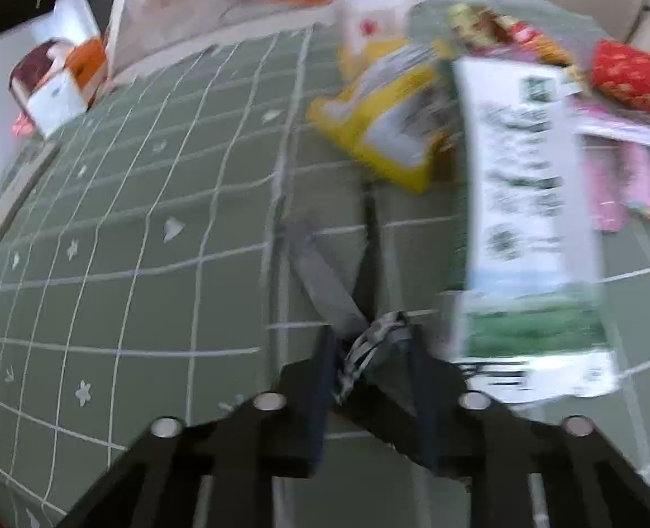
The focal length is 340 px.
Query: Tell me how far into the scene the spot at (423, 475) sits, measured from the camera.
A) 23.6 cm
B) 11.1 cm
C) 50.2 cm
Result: B
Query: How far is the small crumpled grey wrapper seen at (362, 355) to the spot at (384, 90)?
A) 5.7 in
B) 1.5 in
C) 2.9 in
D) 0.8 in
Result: A
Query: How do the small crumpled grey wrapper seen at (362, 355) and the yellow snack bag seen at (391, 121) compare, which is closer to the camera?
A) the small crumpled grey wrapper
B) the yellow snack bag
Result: A
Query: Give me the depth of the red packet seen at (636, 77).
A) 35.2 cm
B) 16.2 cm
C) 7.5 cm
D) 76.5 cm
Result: B
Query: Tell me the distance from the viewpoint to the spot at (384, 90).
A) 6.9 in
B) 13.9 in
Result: A
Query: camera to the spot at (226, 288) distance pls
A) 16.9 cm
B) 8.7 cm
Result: A
